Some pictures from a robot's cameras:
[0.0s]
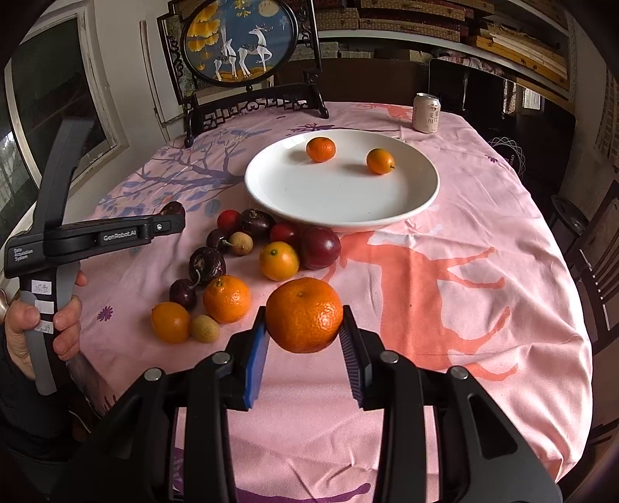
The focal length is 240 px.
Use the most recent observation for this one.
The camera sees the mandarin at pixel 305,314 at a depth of 10 cm.
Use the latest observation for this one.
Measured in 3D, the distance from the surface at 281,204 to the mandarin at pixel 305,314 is 20 cm.
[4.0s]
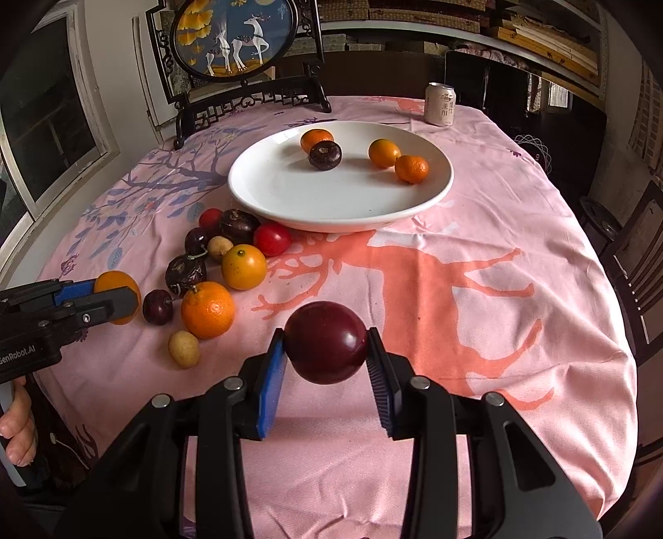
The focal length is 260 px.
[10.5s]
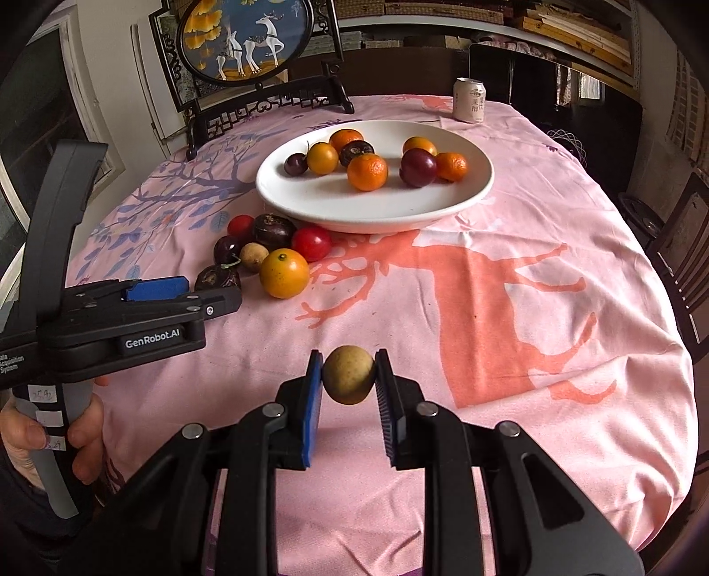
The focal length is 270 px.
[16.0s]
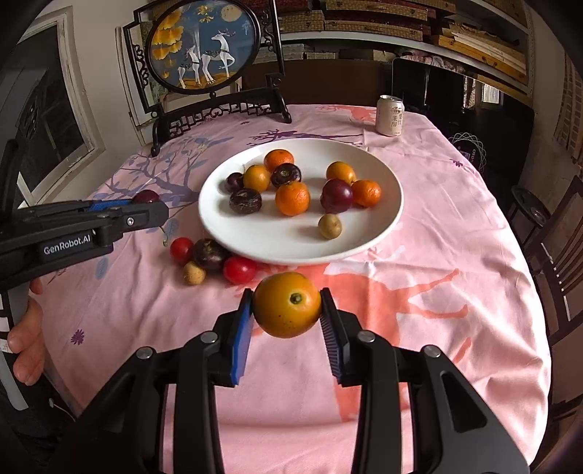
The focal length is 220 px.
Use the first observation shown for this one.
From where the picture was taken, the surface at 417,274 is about 21 cm away.
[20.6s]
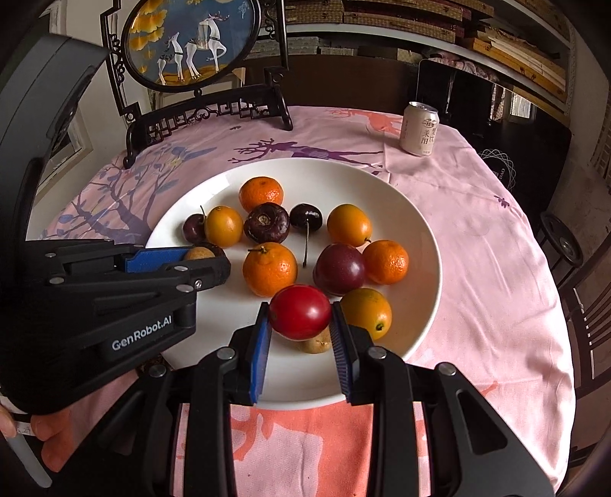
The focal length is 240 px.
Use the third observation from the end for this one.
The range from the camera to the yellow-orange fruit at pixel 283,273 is 18 cm.
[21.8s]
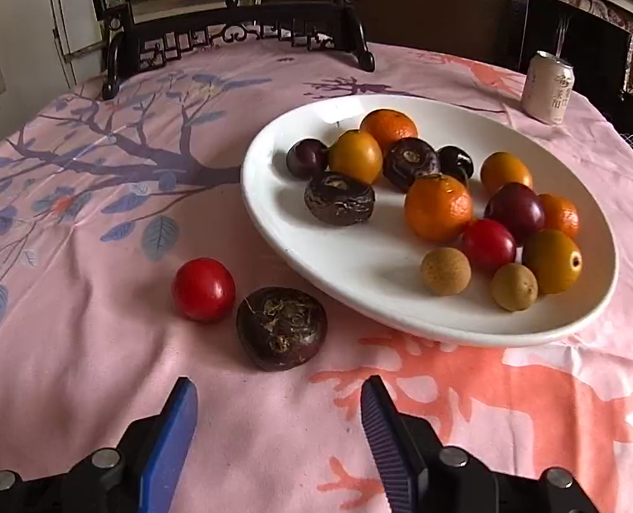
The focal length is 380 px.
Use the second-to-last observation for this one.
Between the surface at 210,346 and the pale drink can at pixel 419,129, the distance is 41 cm.
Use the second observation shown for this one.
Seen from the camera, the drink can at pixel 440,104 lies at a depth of 39 cm.
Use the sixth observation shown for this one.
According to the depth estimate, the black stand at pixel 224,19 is 47 cm from the camera.
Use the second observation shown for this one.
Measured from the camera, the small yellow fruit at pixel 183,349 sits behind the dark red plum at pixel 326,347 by 5 cm.
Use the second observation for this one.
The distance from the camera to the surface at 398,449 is 11 cm.
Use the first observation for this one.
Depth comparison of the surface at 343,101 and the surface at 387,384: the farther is the surface at 343,101.
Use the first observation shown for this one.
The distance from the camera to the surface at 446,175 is 31 cm.
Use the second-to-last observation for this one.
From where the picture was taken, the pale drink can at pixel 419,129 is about 32 cm away.
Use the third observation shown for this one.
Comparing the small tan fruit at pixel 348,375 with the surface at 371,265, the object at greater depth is the surface at 371,265.
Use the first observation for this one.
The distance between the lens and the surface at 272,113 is 61 cm.
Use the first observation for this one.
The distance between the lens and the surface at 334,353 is 17 cm.
